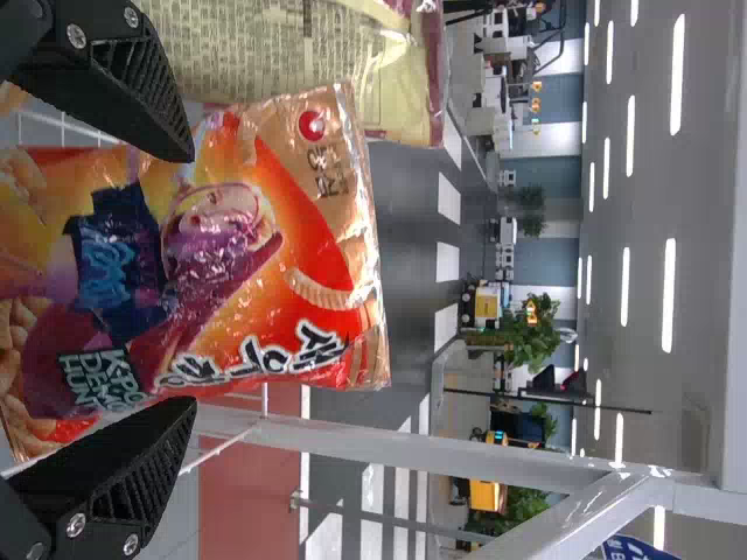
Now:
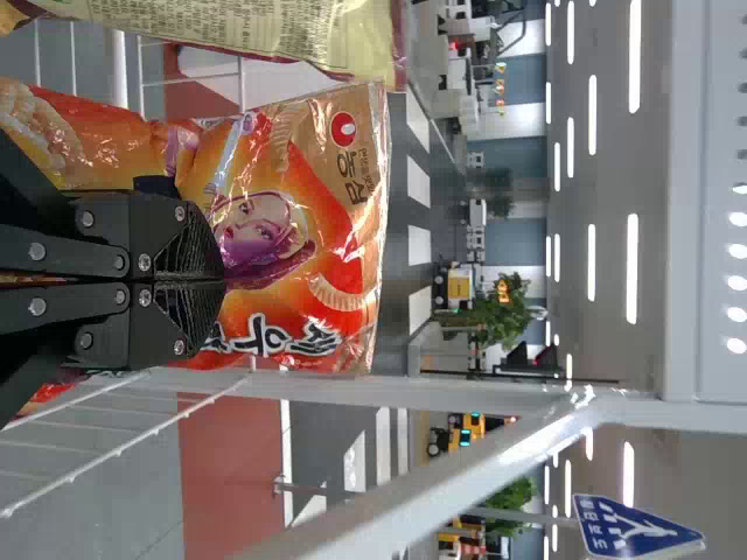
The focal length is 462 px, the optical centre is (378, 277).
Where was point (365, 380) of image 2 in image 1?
[383, 435]
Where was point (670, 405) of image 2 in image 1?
[726, 494]
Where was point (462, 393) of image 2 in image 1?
[488, 459]
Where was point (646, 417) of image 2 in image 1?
[698, 505]
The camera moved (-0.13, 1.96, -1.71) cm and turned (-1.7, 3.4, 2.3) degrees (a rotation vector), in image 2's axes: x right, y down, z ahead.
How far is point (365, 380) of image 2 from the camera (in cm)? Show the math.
Match in image 1: (383, 435)
Lens distortion: small
With the camera's turn undone = (383, 435) rotated by (1.7, -3.4, -2.3) degrees = (362, 420)
Disparity in y = 420 - 380 = 40 px
Pixels from centre = 420 - 277 = 143 px
Depth = (focal length * move down - pixels from centre * move ahead) / disparity = (462 * 1.96 - 143 * (-1.71)) / 40 = (905.52 - (-244.53)) / 40 = 1150.05 / 40 = 28.8 cm
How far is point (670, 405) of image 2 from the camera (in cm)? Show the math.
Match in image 1: (726, 494)
Lens distortion: small
With the camera's turn undone = (726, 494) rotated by (1.7, -3.4, -2.3) degrees = (688, 456)
Disparity in y = 456 - 405 = 51 px
Pixels from centre = 456 - 277 = 179 px
Depth = (focal length * move down - pixels from centre * move ahead) / disparity = (462 * 1.96 - 179 * (-1.71)) / 51 = (905.52 - (-306.09)) / 51 = 1211.61 / 51 = 23.8 cm
